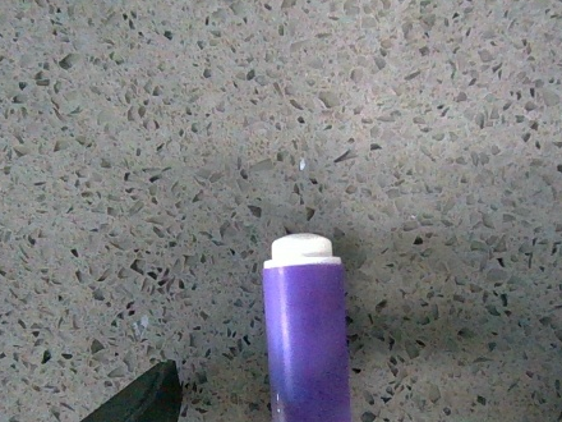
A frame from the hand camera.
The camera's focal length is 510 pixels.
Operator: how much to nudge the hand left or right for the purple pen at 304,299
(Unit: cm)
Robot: left 1.4
